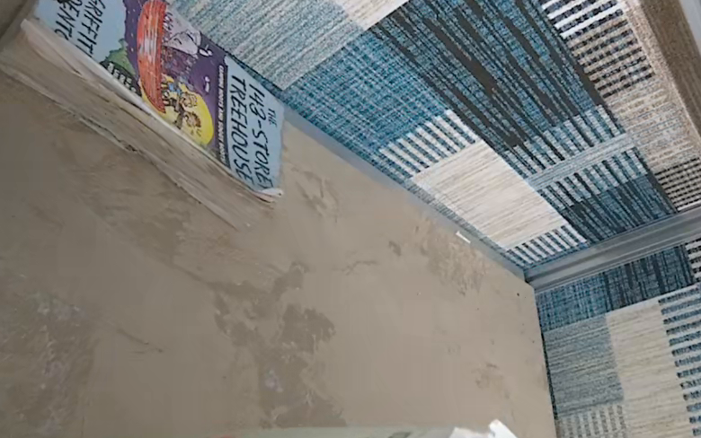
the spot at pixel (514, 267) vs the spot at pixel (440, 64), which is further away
the spot at pixel (514, 267)
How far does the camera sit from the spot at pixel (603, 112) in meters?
0.67 metres
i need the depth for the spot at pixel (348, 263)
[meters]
0.61 metres
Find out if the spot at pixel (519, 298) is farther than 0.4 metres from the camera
yes
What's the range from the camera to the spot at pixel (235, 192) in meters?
0.48 metres
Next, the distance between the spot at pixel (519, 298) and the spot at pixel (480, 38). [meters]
0.44 metres
